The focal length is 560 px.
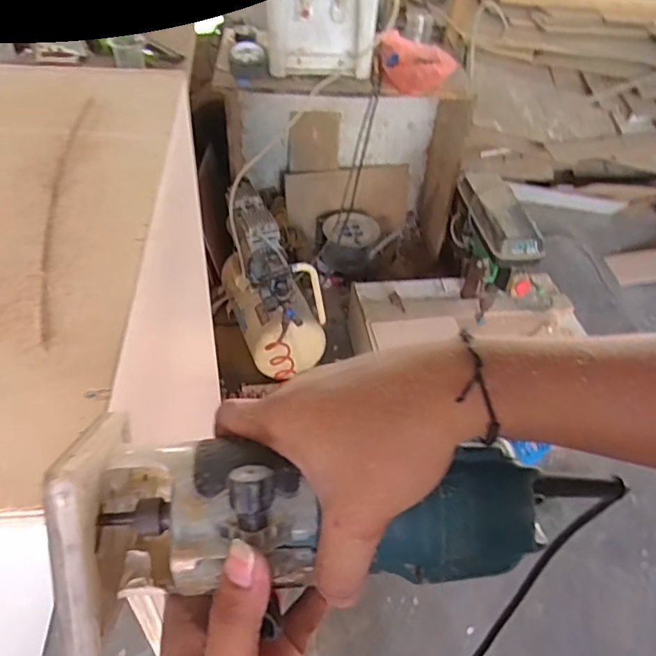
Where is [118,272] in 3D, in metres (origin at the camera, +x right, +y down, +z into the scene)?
(-0.148, -0.039, 0.393)

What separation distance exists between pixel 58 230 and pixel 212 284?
167.5 cm

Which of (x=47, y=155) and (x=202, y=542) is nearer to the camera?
(x=202, y=542)

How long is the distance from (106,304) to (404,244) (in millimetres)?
2193

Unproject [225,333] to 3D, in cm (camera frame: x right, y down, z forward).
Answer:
(-32.7, 1.7, 179.1)

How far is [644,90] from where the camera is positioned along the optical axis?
7.366ft

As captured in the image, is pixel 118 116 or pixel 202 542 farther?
pixel 118 116

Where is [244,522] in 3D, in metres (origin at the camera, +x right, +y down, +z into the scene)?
(-0.035, 0.082, 0.236)

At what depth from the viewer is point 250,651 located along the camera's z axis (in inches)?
8.72

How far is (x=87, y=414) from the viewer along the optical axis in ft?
1.019

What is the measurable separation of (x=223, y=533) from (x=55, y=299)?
214 mm

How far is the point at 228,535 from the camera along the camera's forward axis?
0.239 metres

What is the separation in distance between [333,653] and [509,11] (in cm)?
221.5

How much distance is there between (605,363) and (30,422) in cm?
28.7

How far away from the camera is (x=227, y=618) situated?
220mm

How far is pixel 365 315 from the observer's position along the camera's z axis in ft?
5.861

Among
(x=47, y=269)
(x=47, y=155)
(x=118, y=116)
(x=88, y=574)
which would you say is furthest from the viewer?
(x=118, y=116)

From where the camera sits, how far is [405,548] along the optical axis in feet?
0.827

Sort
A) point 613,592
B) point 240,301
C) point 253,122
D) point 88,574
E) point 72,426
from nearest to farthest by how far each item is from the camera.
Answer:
point 88,574 < point 72,426 < point 613,592 < point 240,301 < point 253,122

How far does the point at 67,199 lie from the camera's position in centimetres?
45.6

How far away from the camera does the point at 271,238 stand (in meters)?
1.668

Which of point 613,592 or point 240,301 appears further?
point 240,301

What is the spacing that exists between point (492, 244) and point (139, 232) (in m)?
1.267
